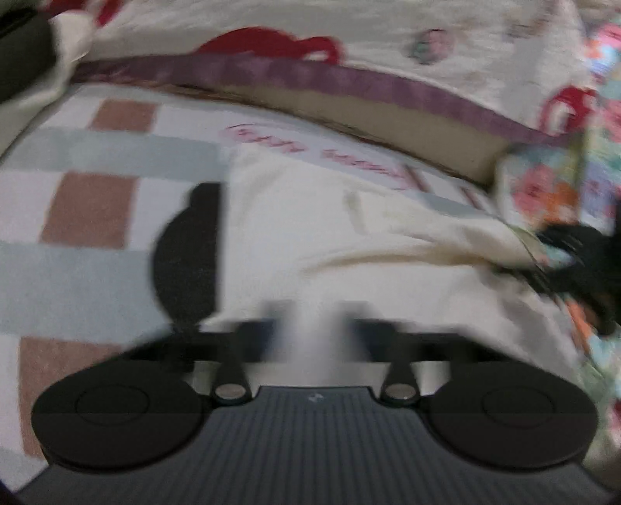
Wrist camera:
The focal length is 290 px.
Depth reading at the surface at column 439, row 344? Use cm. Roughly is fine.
8
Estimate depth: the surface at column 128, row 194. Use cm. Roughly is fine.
18
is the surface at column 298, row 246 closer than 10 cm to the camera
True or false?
false
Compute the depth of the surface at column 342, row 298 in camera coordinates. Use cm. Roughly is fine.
22
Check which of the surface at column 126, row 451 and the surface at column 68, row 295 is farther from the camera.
surface at column 68, row 295
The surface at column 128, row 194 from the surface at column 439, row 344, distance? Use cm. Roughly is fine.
22
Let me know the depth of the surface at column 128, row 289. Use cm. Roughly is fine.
15
